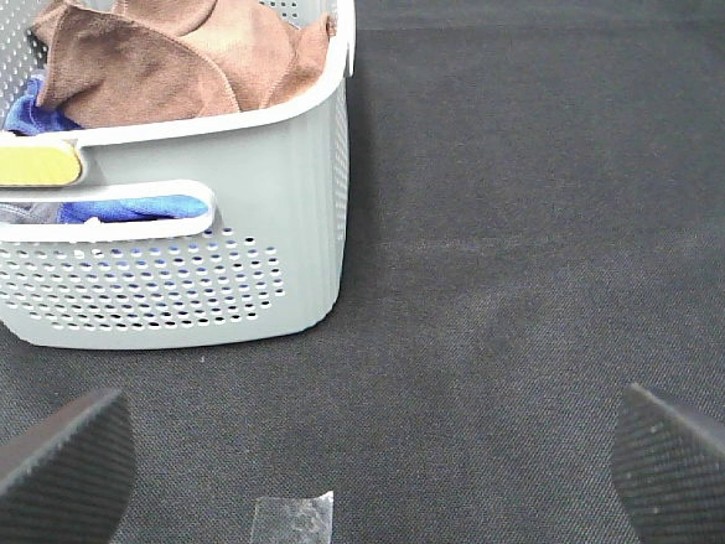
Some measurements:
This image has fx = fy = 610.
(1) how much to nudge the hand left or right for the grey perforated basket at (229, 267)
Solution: 8.0 cm to the left.
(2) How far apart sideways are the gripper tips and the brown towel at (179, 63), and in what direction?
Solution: 13.9 cm to the left.
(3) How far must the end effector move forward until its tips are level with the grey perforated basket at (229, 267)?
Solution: 23.0 cm.
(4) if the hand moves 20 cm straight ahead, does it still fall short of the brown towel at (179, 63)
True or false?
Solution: True.
